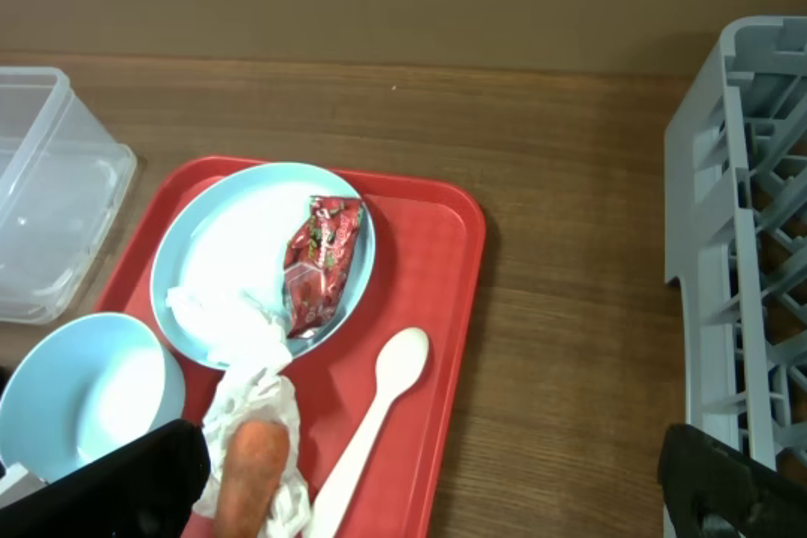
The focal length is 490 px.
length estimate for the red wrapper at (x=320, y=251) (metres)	0.114
